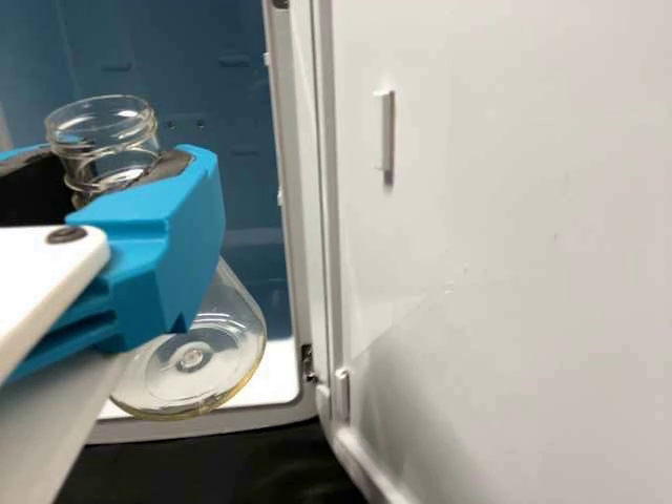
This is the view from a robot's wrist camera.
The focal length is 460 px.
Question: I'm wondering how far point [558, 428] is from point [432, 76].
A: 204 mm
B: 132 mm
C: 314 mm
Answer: B

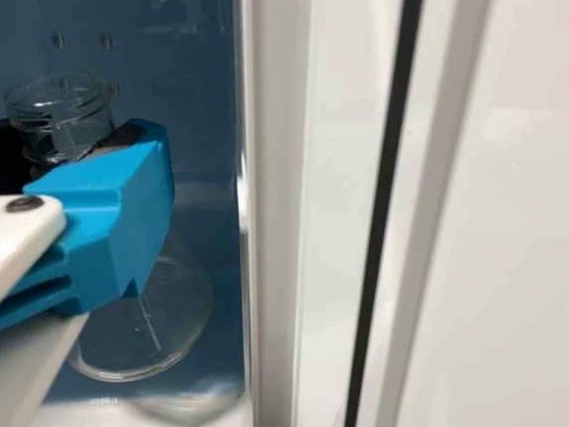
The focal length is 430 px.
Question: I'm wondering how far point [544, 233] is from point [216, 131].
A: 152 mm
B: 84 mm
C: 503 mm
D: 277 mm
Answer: D

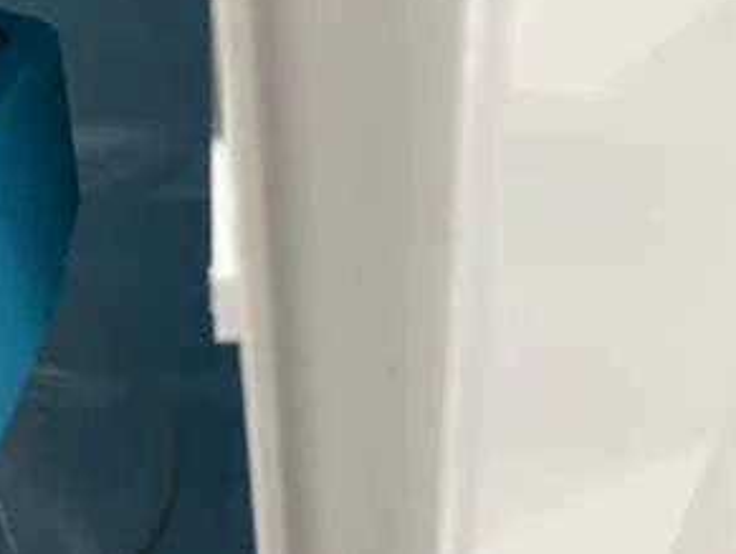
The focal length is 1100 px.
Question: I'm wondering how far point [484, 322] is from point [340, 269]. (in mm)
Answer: 14 mm

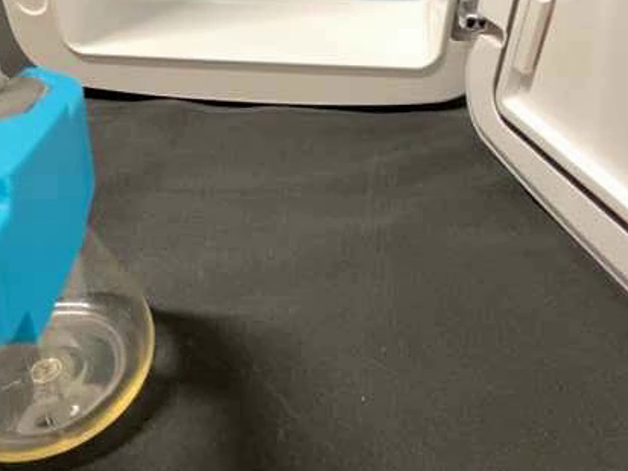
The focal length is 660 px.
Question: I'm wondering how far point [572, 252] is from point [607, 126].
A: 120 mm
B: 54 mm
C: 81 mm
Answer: B

